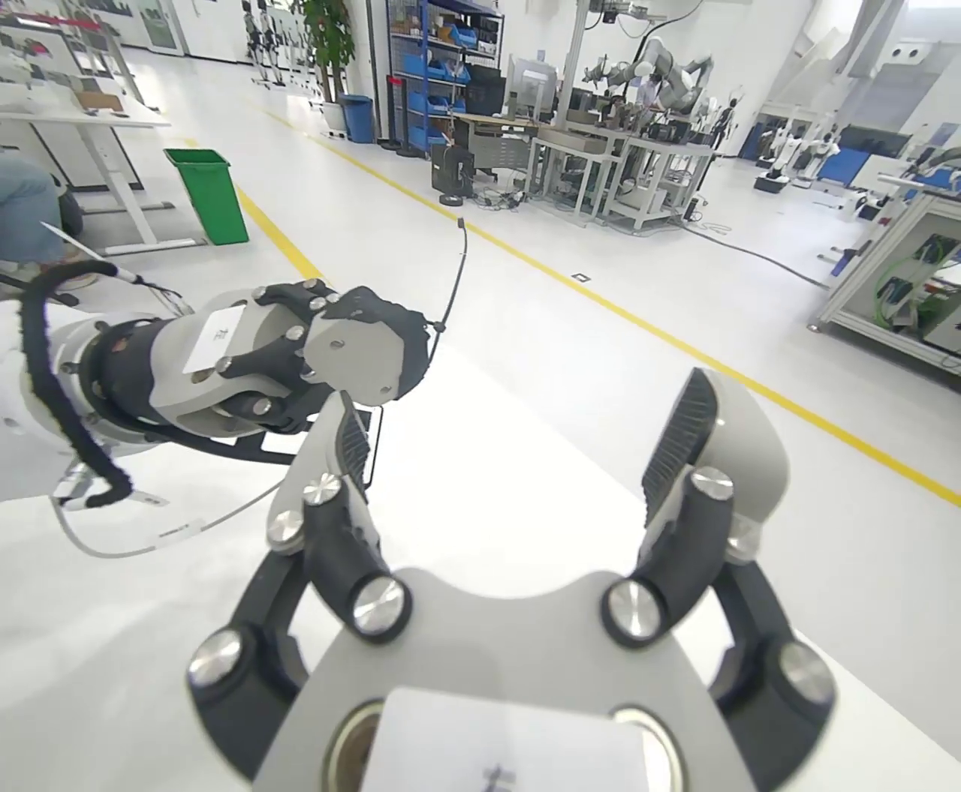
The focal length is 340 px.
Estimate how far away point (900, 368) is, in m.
2.256
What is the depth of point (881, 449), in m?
1.654
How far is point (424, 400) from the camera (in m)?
0.536
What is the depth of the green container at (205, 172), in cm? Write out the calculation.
Actual size ≈ 24.4 cm
Edge pixels: (191, 202), (231, 182)
Apparent size = sqrt((231 - 191)^2 + (202 - 182)^2) = 45 px
Depth = focal length * actual size / apparent size = 340 * 24.4 / 45 = 184.4 cm
